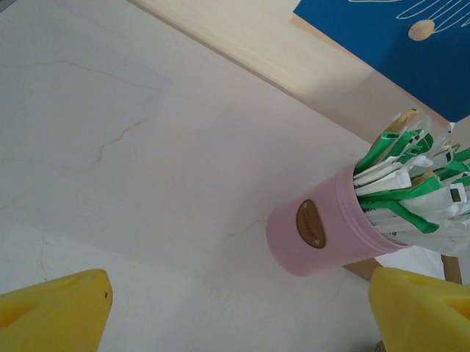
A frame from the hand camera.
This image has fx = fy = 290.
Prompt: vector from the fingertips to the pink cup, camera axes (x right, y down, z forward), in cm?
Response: 8.4, 4.2, 24.0

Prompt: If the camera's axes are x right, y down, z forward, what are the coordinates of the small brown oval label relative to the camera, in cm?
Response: 8.5, 5.5, 33.0

